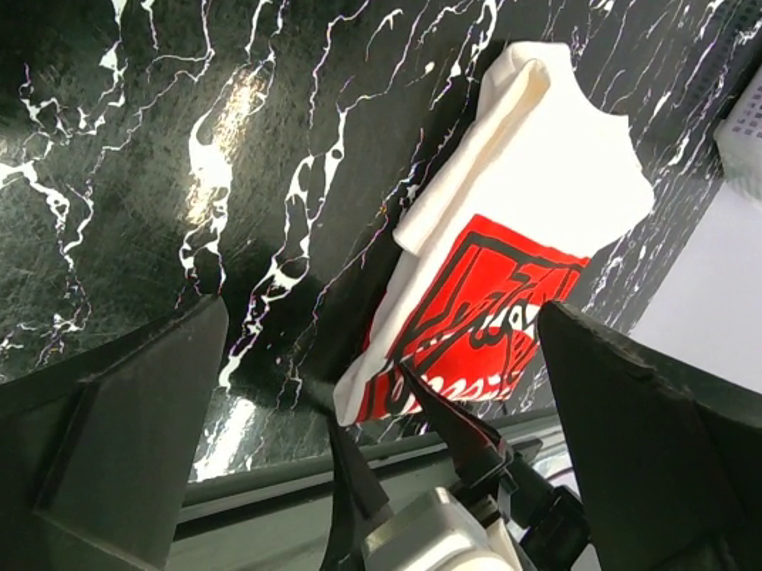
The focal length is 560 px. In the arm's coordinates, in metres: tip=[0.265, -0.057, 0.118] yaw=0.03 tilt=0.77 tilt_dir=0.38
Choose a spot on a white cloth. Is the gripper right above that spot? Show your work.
White cloth: at (546, 165)
Going straight down, the gripper lands at: (193, 161)
Gap right in the image ≈ 0.191 m
Gap up in the image ≈ -0.053 m
Image right, in the arm's axes = (cos(yaw), sin(yaw)) = (cos(0.03), sin(0.03)) = (1.000, 0.030)
Image up, in the arm's axes = (-sin(yaw), cos(yaw)) = (-0.030, 1.000)
Move = gap right × image right + gap up × image up = 0.191 × (1.000, 0.030) + (-0.053) × (-0.030, 1.000) = (0.193, -0.047) m
Target = tip + move = (0.265, -0.057) + (0.193, -0.047) = (0.458, -0.104) m
Distance to move = √(0.193² + (-0.047)²) = 0.199 m
Lined up (within 0.02 m)? 0.199 ≥ 0.02, so no
